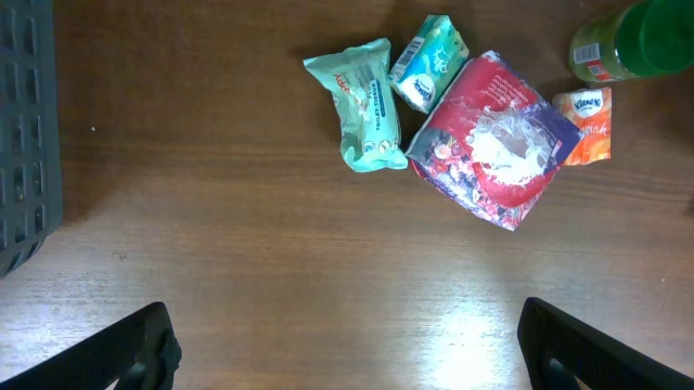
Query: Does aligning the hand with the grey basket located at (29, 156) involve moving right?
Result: No.
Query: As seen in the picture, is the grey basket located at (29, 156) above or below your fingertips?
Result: Above.
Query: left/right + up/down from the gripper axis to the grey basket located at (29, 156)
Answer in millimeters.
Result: Left 253 mm, then down 22 mm.
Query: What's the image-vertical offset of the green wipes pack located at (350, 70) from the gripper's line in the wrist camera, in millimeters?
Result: Up 35 mm.
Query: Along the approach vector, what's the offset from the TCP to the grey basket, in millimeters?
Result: 192 mm.
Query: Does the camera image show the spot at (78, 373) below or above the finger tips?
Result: Below.
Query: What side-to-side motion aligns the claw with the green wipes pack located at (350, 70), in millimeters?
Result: Right 3 mm.
